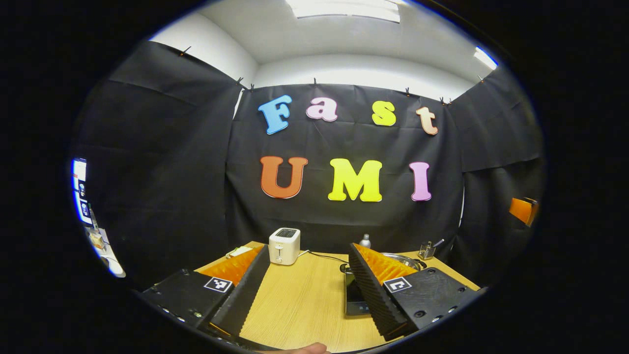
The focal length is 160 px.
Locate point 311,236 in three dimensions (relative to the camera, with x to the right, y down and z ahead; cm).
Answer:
(-0.9, 39.1, 90.5)

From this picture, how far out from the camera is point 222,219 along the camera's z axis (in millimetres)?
864

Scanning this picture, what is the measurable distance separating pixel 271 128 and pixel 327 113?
1.342 feet

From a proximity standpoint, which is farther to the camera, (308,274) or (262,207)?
(262,207)

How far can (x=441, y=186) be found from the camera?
0.842m

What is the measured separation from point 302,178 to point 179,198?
734mm

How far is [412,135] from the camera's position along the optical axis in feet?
3.128

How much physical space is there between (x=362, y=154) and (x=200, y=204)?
1.051 metres

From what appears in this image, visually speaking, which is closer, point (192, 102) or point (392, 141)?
point (192, 102)

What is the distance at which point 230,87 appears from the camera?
2.885 ft

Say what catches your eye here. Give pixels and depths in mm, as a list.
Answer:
- toaster [285,245]: 590 mm

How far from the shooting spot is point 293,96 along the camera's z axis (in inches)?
40.99

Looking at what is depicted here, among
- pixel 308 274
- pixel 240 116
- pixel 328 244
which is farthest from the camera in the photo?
pixel 240 116

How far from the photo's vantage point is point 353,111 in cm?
100.4

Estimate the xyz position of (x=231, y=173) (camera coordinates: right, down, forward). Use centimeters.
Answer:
(-56.5, -5.1, 97.7)

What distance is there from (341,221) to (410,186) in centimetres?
52.1

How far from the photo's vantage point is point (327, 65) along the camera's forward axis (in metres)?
1.237

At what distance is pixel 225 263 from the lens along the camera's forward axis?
92 millimetres
